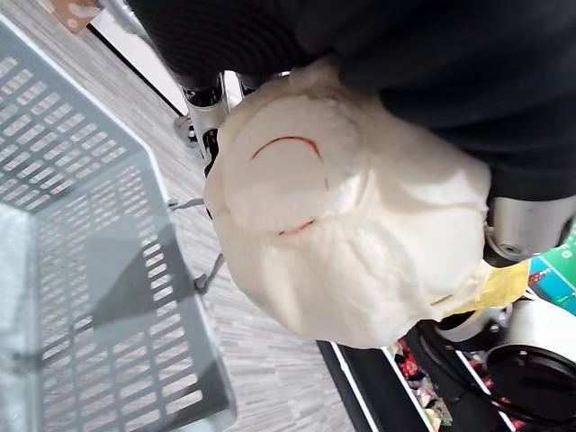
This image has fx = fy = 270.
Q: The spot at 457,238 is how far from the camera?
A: roughly 3.3 in
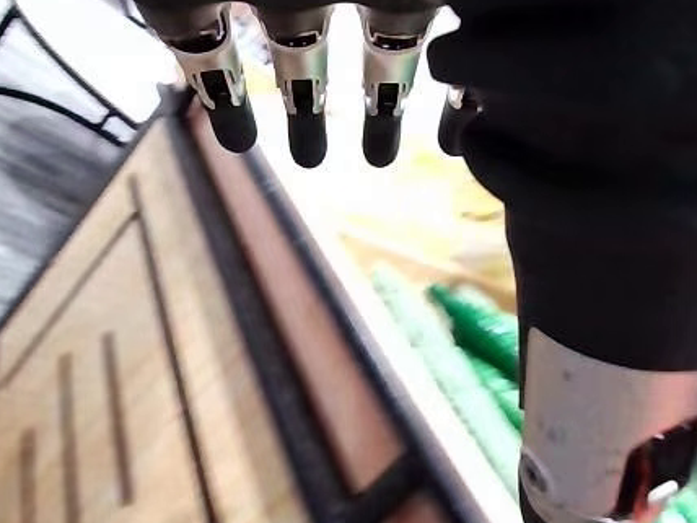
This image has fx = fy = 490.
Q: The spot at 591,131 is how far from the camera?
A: roughly 2.4 in
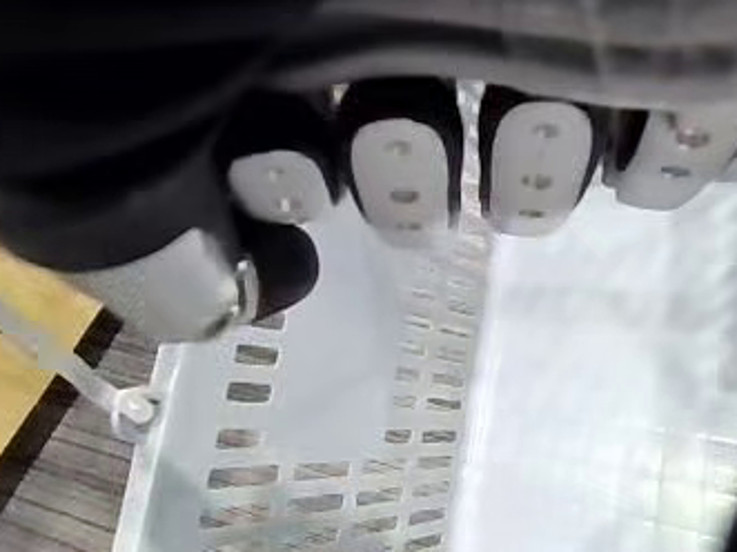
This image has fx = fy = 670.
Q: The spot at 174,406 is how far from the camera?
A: roughly 8.3 in
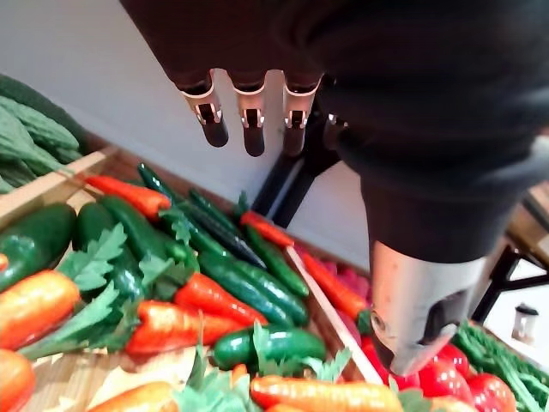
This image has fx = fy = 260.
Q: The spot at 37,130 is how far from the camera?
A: roughly 13.8 in
